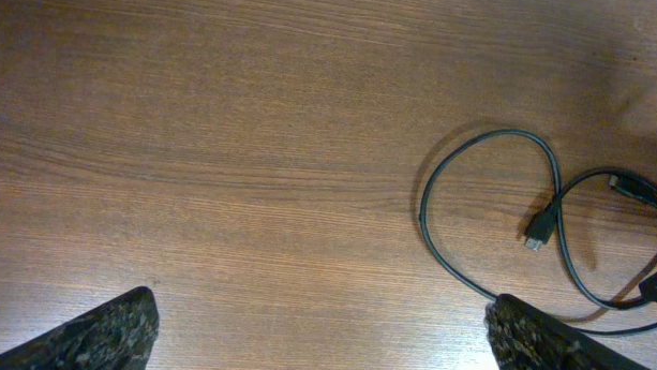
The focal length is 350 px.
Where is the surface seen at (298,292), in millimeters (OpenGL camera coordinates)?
(-29, -105, -340)

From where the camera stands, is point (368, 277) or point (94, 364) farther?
point (368, 277)

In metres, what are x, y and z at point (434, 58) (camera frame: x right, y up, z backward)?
(0.110, 0.131, -0.360)

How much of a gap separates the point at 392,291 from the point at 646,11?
408mm

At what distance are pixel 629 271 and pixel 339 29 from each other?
1.287 feet

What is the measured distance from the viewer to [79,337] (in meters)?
0.07

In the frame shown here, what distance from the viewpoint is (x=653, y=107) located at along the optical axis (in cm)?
36.7

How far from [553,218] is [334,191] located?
0.23m

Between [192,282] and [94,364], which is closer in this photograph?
[94,364]

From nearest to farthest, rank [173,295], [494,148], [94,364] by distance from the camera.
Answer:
1. [94,364]
2. [173,295]
3. [494,148]

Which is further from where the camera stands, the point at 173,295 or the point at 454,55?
the point at 454,55

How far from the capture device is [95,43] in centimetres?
34.6

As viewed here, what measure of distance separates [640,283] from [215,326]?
411 millimetres

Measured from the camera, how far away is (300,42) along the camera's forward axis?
35.5cm

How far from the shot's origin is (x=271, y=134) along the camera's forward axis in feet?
1.14

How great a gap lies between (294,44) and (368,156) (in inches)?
5.37

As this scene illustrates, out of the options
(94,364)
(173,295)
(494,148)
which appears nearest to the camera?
(94,364)

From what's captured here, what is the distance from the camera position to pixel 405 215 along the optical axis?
349mm

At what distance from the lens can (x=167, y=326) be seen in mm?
333

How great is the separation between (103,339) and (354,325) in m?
0.30

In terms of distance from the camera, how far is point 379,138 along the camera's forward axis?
0.35 meters

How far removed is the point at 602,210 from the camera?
0.36 m

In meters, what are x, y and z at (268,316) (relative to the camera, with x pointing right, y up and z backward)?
(-0.058, -0.128, -0.338)
